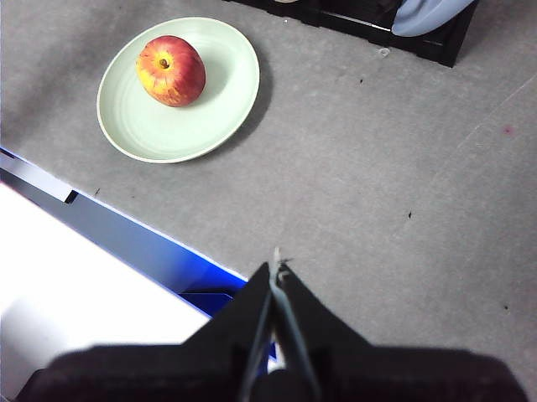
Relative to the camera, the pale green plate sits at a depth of 45.5 cm.
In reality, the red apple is 6.9 cm wide.
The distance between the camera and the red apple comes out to 40.2 cm.
